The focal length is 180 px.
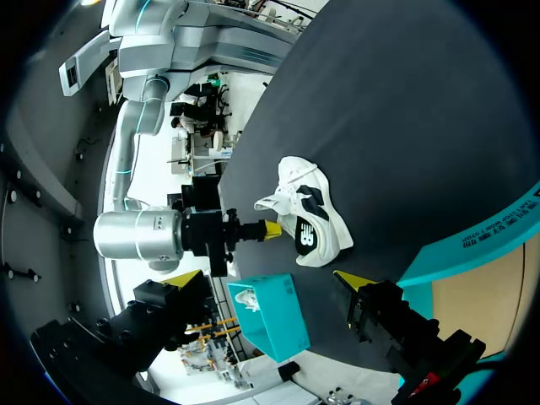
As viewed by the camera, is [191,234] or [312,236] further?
[312,236]

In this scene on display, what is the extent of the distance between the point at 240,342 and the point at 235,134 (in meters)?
3.924

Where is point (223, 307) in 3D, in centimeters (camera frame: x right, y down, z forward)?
(-83.9, 188.5, 288.2)

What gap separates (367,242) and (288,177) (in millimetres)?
221

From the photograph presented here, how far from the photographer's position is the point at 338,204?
1.235ft

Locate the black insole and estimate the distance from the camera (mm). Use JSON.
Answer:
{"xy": [305, 239], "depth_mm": 360}

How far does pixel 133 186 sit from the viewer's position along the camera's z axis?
2829 mm

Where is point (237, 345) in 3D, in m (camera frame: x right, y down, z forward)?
(-0.583, 2.650, 2.611)

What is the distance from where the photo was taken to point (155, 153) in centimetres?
322.2

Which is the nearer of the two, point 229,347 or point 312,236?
point 312,236

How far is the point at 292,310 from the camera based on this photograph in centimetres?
51.3

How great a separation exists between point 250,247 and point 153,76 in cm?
94.3

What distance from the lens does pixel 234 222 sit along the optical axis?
308mm

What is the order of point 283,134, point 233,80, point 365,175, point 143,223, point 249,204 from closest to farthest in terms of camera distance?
1. point 143,223
2. point 365,175
3. point 283,134
4. point 249,204
5. point 233,80

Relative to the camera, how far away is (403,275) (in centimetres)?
15.2

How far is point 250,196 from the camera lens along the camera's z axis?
78.2 centimetres

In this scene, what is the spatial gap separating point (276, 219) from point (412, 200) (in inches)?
17.54

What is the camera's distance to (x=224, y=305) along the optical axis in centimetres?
291.2
